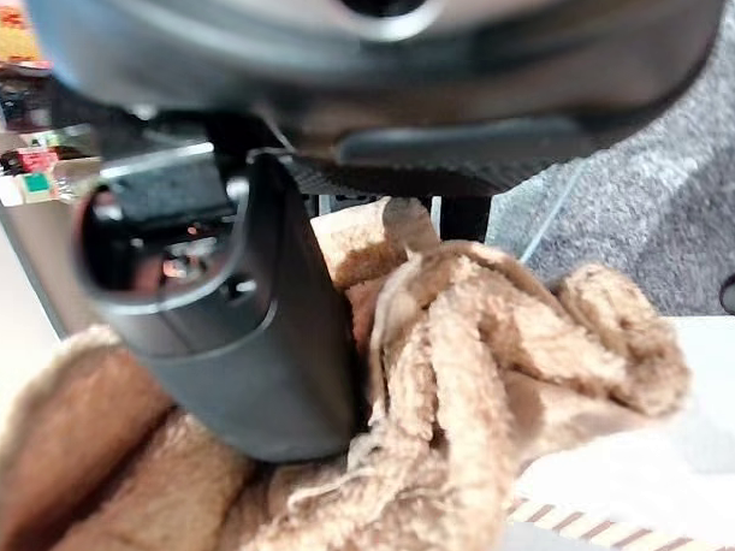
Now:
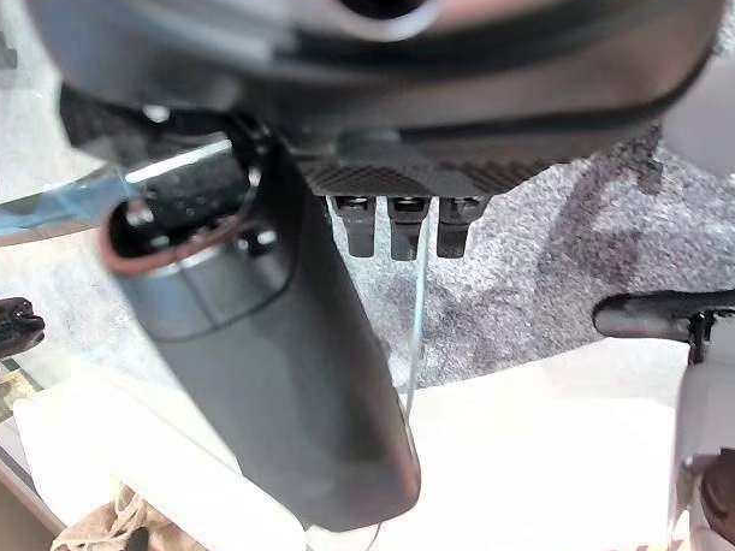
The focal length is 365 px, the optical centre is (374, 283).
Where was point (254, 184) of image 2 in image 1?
moved
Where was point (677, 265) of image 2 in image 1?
out of view
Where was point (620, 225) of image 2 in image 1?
out of view
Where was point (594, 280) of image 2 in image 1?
out of view
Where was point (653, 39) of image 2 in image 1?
on the gripper
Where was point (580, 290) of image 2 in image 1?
[723, 253]
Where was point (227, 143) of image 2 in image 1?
moved
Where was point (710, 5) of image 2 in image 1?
on the gripper
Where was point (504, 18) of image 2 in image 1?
on the gripper
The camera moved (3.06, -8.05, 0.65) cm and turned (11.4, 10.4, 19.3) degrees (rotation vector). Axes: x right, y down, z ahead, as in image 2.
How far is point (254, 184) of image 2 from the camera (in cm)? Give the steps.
Match in image 1: it moved, so can't triangulate
Estimated depth ≈ 5.8 cm
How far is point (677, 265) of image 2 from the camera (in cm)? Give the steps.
Match in image 1: out of view, so can't triangulate
Estimated depth ≈ 48.9 cm
